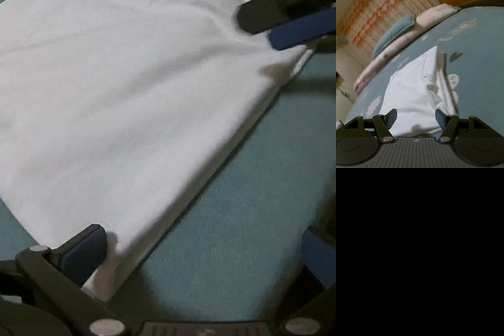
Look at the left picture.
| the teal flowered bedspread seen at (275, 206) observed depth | 16 cm |
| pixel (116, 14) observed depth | 25 cm |
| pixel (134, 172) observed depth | 17 cm |
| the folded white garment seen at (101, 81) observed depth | 21 cm |
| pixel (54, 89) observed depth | 21 cm |
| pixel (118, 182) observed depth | 17 cm |
